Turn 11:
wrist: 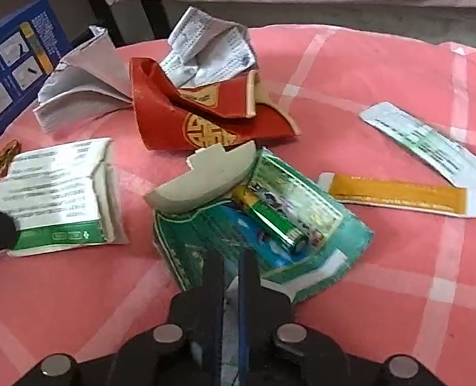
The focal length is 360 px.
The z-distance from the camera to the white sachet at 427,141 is 16 centimetres.
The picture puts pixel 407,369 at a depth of 7 centimetres.
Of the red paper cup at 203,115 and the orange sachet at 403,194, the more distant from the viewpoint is the red paper cup.
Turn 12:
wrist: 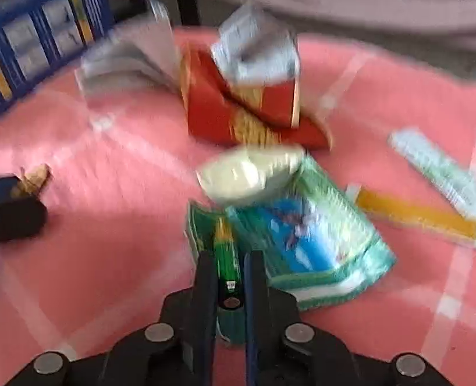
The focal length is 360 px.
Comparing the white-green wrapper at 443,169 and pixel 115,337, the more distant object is the white-green wrapper at 443,169.
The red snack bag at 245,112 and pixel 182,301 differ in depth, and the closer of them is pixel 182,301.
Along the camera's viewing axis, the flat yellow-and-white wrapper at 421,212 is 15 centimetres out.
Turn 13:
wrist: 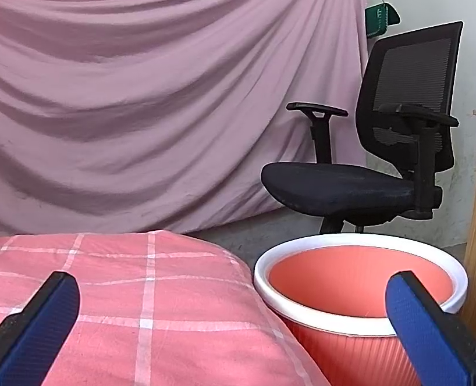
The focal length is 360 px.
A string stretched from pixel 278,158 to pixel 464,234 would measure 129 centimetres.
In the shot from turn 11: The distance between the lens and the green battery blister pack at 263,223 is 15 centimetres.
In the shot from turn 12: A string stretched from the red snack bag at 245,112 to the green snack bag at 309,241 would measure 7 centimetres.
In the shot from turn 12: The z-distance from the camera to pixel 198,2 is 122 centimetres.
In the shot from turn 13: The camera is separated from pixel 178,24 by 113 centimetres.
